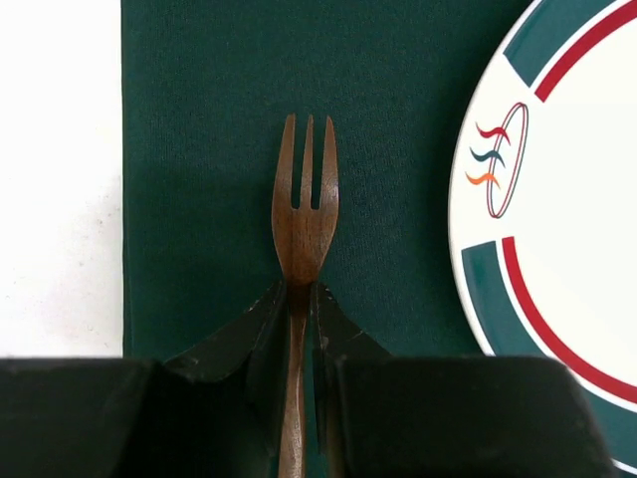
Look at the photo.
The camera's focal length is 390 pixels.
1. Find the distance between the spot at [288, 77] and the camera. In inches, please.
Its depth is about 6.0 in.
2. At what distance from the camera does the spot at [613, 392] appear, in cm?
I'd estimate 14.9 cm.
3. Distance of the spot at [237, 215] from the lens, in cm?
Depth: 16.1 cm.
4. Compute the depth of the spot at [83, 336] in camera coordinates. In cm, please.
Depth: 18.1 cm.
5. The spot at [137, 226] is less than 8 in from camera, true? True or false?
true
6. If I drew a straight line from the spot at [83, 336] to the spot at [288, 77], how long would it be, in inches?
Roughly 5.9 in in a straight line.
